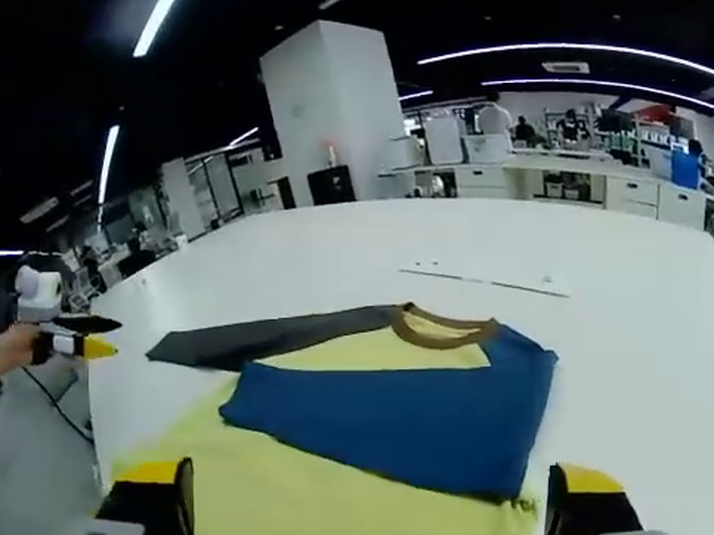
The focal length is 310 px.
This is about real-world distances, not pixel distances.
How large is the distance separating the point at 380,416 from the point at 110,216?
233.52 inches

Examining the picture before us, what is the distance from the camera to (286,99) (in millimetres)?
2826

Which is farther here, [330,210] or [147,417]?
[330,210]

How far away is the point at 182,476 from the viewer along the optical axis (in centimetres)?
7.5

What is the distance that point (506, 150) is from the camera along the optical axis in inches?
85.59

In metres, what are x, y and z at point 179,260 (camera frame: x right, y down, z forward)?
(-0.811, -0.059, 1.273)

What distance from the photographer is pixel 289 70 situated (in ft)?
8.713

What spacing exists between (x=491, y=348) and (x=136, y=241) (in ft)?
18.277

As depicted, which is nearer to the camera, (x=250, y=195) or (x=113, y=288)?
(x=113, y=288)

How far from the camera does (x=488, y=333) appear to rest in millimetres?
329

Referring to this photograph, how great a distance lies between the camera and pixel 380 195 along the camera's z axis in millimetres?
2971

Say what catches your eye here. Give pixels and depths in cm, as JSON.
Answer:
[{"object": "thin pale flat sheet", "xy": [491, 278], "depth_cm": 46.3}, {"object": "brown collar", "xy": [445, 327], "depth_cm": 36.5}, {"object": "blue sleeve", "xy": [392, 414], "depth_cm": 25.5}, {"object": "white pillar", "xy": [336, 111], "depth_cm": 260.0}, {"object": "grey cuff", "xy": [173, 348], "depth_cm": 48.5}]

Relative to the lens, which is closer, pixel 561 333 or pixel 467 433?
pixel 467 433

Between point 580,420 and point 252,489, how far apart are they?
0.291m

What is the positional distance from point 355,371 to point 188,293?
636 mm

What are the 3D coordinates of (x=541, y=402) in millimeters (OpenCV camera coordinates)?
(159, 109, 214)

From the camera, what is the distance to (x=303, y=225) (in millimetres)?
1190

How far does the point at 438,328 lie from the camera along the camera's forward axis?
14.38 inches
